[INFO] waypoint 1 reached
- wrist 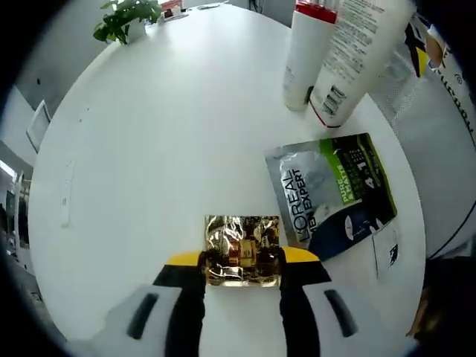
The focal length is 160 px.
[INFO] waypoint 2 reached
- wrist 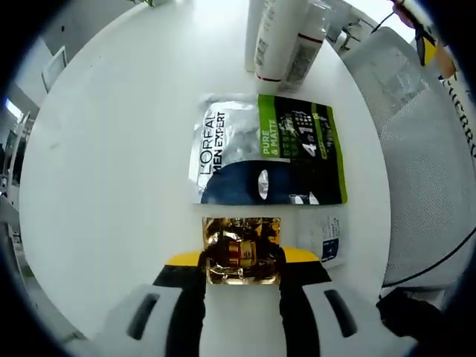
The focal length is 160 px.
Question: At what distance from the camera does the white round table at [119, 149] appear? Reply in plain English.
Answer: The distance between the lens and the white round table at [119, 149] is 5.4 in.

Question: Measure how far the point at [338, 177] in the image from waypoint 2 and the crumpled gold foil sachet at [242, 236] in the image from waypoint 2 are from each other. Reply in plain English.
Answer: The distance from the point at [338, 177] in the image from waypoint 2 to the crumpled gold foil sachet at [242, 236] in the image from waypoint 2 is 4.5 in.

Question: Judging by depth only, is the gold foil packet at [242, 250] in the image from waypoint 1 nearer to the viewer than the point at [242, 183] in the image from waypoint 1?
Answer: yes

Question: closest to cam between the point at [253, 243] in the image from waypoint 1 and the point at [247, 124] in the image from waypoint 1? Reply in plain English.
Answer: Comparing the point at [253, 243] in the image from waypoint 1 and the point at [247, 124] in the image from waypoint 1, the smaller distance from the camera belongs to the point at [253, 243] in the image from waypoint 1.

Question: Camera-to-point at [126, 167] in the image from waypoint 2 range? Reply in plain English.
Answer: The point at [126, 167] in the image from waypoint 2 appears at a camera distance of 5.2 in.

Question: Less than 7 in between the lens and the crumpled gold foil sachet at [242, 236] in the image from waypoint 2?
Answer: yes

